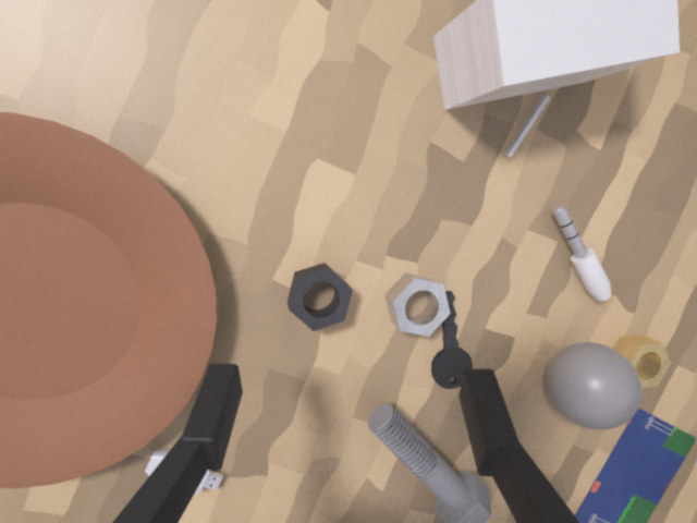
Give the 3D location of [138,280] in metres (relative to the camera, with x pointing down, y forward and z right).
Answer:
(0.008, 0.181, -0.088)

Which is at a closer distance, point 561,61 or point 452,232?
point 561,61

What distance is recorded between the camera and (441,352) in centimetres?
22.0

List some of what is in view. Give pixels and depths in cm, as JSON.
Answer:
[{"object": "key", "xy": [450, 353], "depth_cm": 21.9}, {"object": "ball", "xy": [594, 386], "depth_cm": 20.0}, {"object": "plate", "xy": [92, 304], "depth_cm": 17.9}, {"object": "bolt", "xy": [432, 470], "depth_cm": 21.0}, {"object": "plug", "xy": [584, 257], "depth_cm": 22.1}, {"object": "nut", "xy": [325, 313], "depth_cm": 19.7}]

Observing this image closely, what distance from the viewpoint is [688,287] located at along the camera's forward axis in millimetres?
249

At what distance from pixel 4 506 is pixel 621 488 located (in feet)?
1.076

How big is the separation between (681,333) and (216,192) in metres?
0.272

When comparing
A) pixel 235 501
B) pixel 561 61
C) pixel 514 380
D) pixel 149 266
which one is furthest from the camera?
pixel 514 380

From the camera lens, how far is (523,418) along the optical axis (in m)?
0.240

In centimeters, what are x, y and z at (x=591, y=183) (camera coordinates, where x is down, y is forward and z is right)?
(-4.1, 22.4, 12.7)

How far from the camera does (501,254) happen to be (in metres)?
0.220

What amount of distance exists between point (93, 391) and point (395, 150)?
17.0cm

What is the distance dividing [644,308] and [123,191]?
0.273 metres

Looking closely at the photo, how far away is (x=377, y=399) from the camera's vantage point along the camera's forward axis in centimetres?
21.9

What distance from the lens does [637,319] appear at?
0.805ft

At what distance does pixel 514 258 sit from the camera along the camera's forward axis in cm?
22.2

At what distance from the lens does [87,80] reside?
0.554 feet
